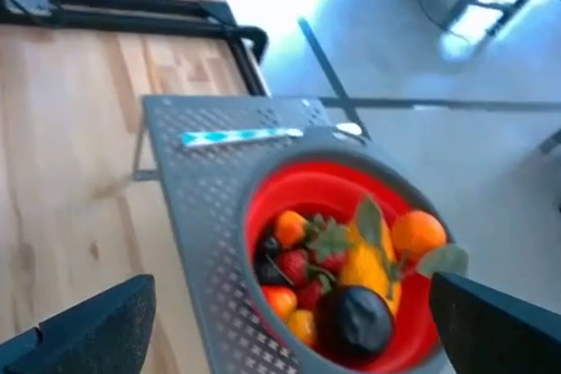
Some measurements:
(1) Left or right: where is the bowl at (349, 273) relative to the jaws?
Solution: Right.
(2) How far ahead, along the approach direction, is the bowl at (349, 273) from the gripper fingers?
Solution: Roughly 20.5 cm.
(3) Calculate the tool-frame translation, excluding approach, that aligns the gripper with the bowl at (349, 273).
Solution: 5.7 cm right, 9.9 cm down.
